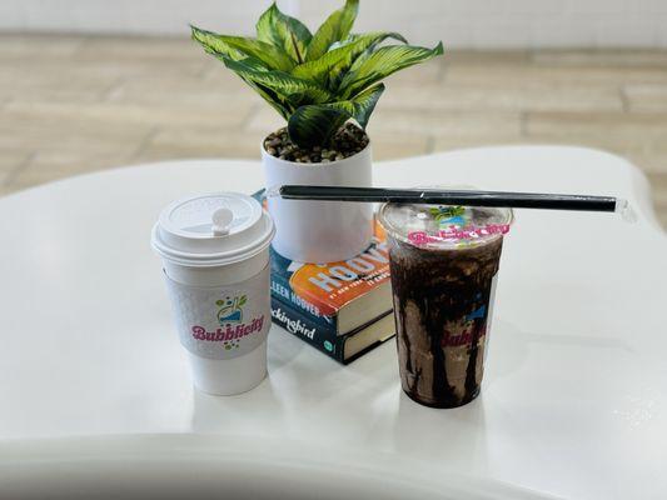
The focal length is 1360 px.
**Quick check: the white ceramic pot wider than 7 in? Answer yes or no.**
no

**Quick check: the white paper coffee cup located at (219,285) wider than 5 in? Answer yes or no.**
no

**Please tell me how long the white plastic lid is. [inches]**
about 3.4 in

**depth of the white plastic lid
[inches]**
about 38.0 in

